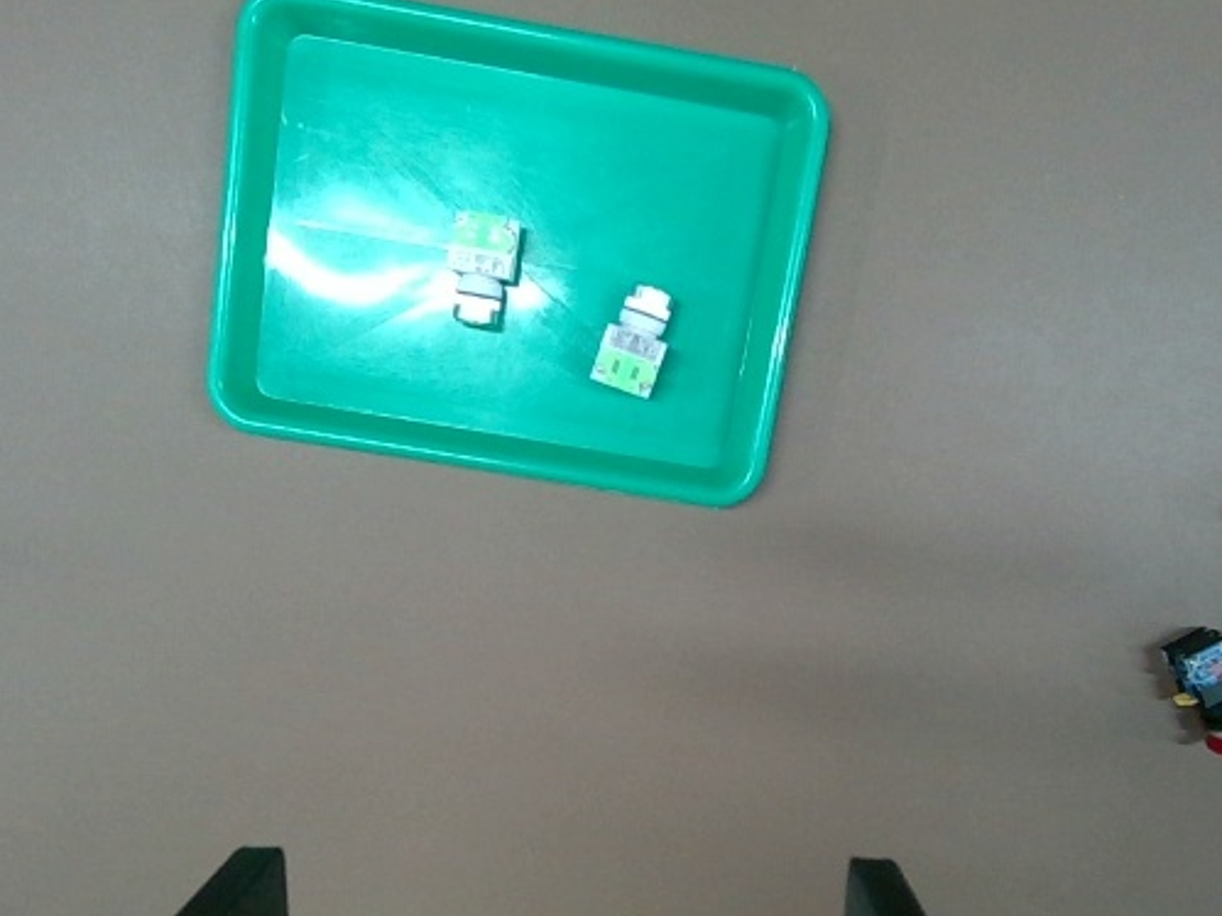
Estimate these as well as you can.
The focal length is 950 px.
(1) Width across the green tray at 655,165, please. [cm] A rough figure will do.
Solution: 33 centimetres
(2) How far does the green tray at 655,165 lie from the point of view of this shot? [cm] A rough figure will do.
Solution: 56 centimetres
